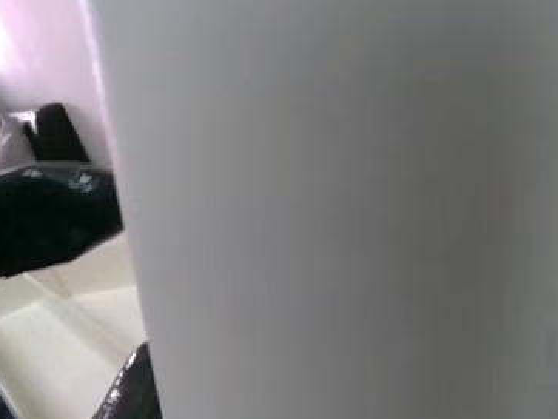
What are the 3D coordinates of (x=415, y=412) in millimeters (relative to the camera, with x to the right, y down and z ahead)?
(12, 17, 51)

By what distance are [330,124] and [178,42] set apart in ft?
0.048

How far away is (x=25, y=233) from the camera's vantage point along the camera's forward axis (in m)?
0.148

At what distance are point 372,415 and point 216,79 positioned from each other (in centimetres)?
3.1

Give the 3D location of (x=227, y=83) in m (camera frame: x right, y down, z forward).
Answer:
(-0.004, -0.010, 0.052)

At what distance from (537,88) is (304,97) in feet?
0.068

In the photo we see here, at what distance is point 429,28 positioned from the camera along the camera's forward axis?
1.94 inches

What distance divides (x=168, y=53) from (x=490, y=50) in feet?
0.087

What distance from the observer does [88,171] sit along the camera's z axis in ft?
0.484

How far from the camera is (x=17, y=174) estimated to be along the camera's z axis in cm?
15.1

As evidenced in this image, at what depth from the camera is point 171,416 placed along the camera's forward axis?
0.057 m

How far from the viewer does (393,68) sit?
0.049 metres

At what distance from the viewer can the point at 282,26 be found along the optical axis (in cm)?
4.9

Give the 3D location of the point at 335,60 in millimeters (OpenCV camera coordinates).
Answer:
(4, -11, 49)

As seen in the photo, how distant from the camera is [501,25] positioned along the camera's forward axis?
51 mm

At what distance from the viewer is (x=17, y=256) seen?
0.149 metres
